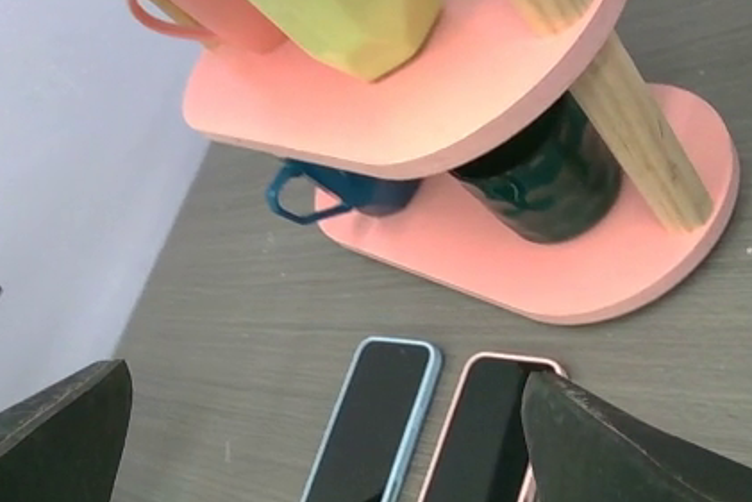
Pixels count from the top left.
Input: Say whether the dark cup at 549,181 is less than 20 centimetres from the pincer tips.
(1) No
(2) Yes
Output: 1
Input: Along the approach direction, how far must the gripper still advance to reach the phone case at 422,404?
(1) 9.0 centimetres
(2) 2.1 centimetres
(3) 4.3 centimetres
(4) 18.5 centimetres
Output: 4
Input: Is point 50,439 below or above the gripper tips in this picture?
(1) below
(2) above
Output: 1
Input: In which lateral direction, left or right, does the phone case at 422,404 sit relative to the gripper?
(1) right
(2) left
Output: 1
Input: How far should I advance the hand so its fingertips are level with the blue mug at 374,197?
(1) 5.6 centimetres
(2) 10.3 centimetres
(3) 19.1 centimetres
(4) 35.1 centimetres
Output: 4
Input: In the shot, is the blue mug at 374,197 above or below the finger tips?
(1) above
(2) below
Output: 1
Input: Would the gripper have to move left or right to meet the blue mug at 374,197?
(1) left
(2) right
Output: 2
